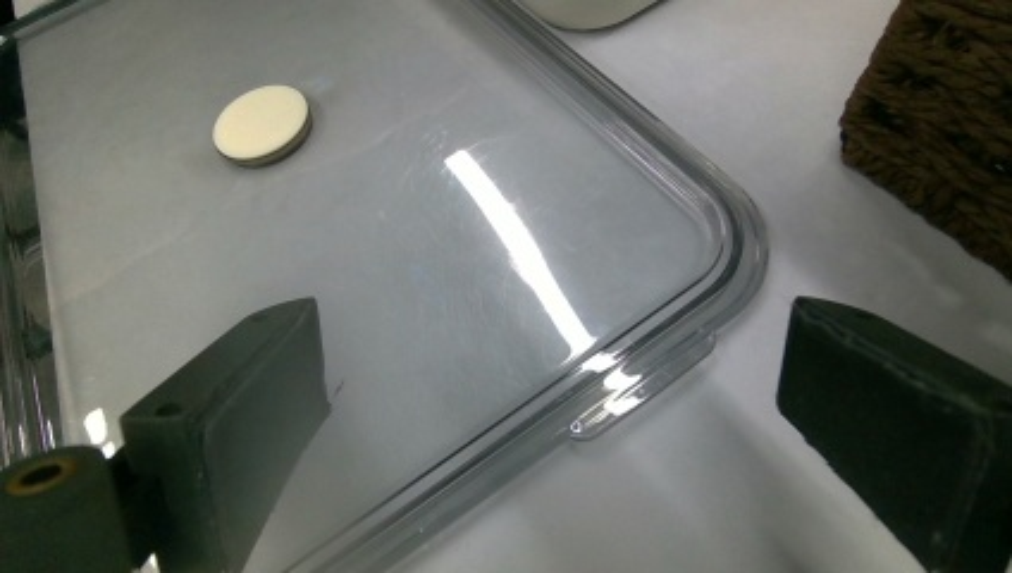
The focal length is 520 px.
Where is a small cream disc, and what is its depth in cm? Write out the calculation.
Pixel: (261, 125)
Edges: (217, 149), (306, 104)
Span in pixels = sqrt((306 - 217)**2 + (149 - 104)**2) = 100 px
Real span ~ 3.5 cm
Depth = focal length * real span / span in pixels = 520 * 3.5 / 100 = 18.2 cm
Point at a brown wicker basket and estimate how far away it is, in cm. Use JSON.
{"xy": [924, 125], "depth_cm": 12.1}
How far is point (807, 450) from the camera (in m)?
0.112
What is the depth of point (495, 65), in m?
0.186
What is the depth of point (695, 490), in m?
0.111
